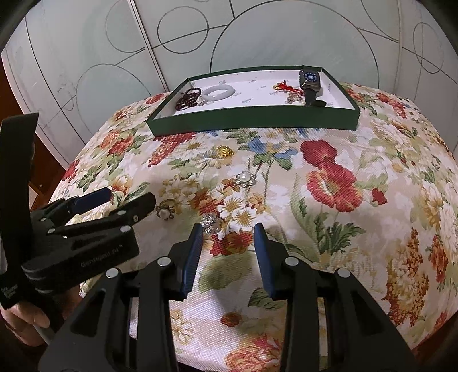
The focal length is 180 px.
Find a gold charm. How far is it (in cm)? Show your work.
Position in the image: (223, 151)
Edge pixels: (216, 151), (234, 151)
Span in the image = 234 - 216 = 18 px
True span ~ 2.3 cm
Distance = focal length * true span / span in the image = 180 * 2.3 / 18 = 23.0 cm
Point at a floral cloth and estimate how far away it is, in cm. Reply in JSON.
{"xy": [366, 200], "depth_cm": 13.7}
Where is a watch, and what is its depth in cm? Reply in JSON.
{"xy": [309, 78], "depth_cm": 25.1}
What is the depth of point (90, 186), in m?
0.249
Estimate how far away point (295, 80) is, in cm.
32.8
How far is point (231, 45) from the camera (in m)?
0.346
